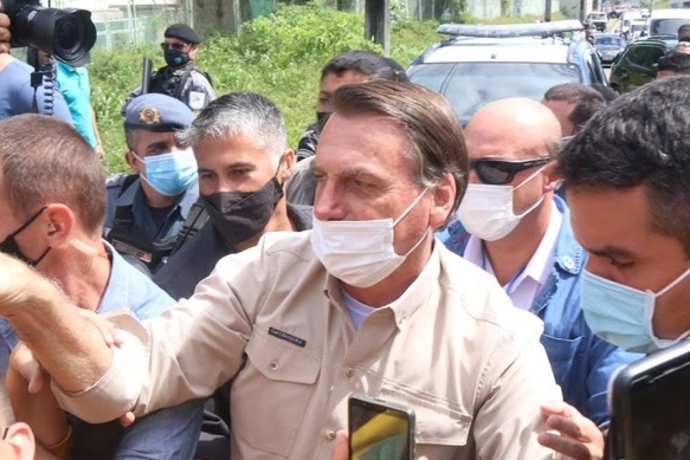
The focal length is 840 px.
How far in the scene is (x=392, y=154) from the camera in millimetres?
2055

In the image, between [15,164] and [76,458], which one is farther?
[15,164]

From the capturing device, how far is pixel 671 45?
17702 millimetres

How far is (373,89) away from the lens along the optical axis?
82.1 inches

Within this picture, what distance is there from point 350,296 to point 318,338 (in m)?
0.19

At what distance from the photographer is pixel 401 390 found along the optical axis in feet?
6.16

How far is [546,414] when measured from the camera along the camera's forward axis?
1665 millimetres

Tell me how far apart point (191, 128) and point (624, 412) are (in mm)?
2700

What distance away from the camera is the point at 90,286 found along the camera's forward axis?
2375 mm

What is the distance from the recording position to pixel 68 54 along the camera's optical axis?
123 inches

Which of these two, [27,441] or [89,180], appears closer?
[27,441]

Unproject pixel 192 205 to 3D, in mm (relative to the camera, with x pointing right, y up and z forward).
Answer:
(-690, 112, 3812)

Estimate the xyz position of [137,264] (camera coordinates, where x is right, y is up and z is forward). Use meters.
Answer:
(-0.74, -0.12, 3.01)

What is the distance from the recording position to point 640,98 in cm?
183

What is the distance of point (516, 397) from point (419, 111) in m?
0.73

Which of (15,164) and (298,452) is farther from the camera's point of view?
(15,164)

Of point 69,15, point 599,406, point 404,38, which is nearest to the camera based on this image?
point 599,406

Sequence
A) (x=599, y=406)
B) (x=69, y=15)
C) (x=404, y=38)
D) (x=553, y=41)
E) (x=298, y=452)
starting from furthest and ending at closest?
(x=404, y=38) > (x=553, y=41) > (x=69, y=15) > (x=599, y=406) > (x=298, y=452)

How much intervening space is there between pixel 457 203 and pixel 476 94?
5005 mm

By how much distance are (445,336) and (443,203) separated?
0.42m

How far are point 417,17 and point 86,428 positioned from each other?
30.6 m

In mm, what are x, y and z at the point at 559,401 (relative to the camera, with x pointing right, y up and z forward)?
(436, -349, 1707)

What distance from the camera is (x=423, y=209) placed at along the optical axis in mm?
2125
